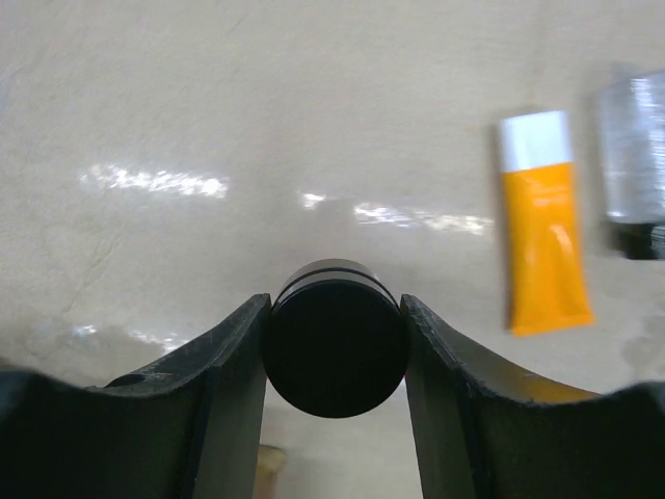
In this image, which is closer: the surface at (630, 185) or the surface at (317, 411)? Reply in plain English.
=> The surface at (317, 411) is closer.
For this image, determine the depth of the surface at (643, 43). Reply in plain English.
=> Maybe 22.1 cm.
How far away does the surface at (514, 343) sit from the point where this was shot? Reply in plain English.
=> The camera is 23.3 cm from the surface at (514, 343).
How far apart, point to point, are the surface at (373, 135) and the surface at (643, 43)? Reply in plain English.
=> They're about 15.7 cm apart.
